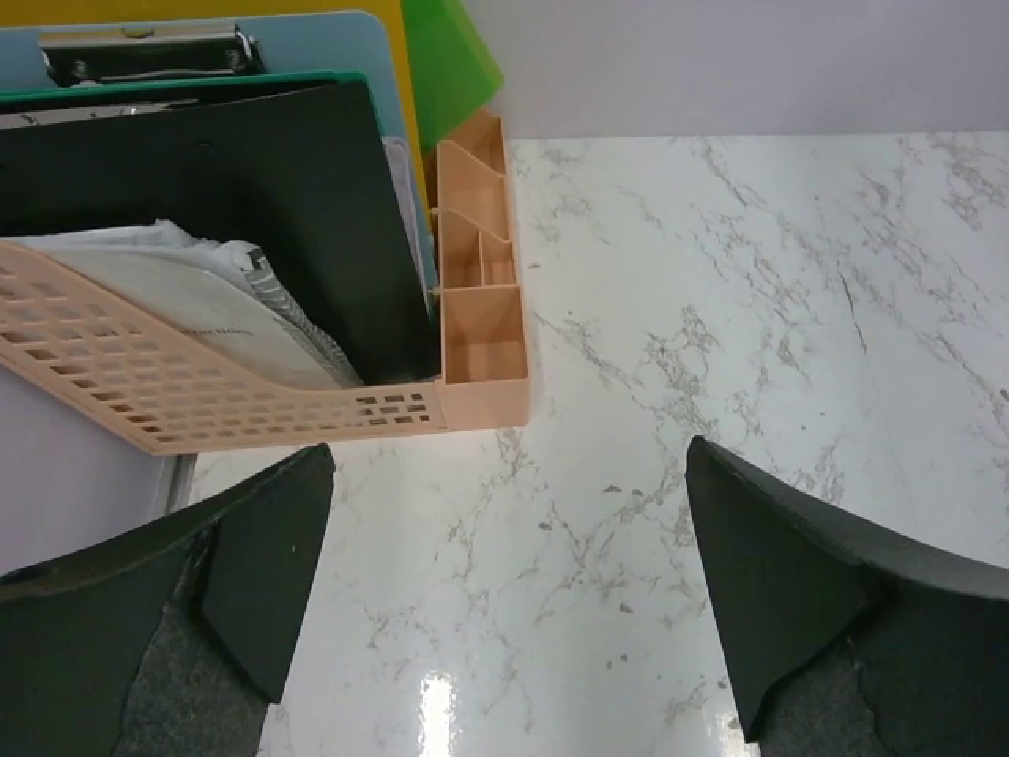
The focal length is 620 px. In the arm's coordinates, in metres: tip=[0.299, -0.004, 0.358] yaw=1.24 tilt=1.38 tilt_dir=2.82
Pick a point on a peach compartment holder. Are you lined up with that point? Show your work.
Peach compartment holder: pixel (481, 316)
Where the gripper would land if lowered vertically: (523, 632)
Error right in the picture ≈ -0.032 m
Error up in the picture ≈ 0.238 m
Picture right, in the arm's axes = (cos(yaw), sin(yaw)) = (cos(1.24), sin(1.24)) = (0.325, 0.946)
Picture up, in the arm's axes = (-sin(yaw), cos(yaw)) = (-0.946, 0.325)
Move = error right * picture right + error up * picture up = -0.032 * (0.325, 0.946) + 0.238 * (-0.946, 0.325) = (-0.236, 0.047) m
Goal = tip + move = (0.299, -0.004) + (-0.236, 0.047) = (0.063, 0.043) m
Length of the move = sqrt((-0.236)^2 + 0.047^2) = 0.241 m
Lined up (within 0.02 m)? 0.241 >= 0.02, so no
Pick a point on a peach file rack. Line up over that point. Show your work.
Peach file rack: pixel (238, 410)
Where the gripper would land if lowered vertically: (523, 632)
Error right in the picture ≈ -0.211 m
Error up in the picture ≈ 0.145 m
Picture right, in the arm's axes = (cos(yaw), sin(yaw)) = (cos(1.24), sin(1.24)) = (0.325, 0.946)
Picture up, in the arm's axes = (-sin(yaw), cos(yaw)) = (-0.946, 0.325)
Move = error right * picture right + error up * picture up = -0.211 * (0.325, 0.946) + 0.145 * (-0.946, 0.325) = (-0.206, -0.152) m
Goal = tip + move = (0.299, -0.004) + (-0.206, -0.152) = (0.093, -0.156) m
Length of the move = sqrt((-0.206)^2 + (-0.152)^2) = 0.256 m
Already lined up (within 0.02 m)? 0.256 >= 0.02, so no
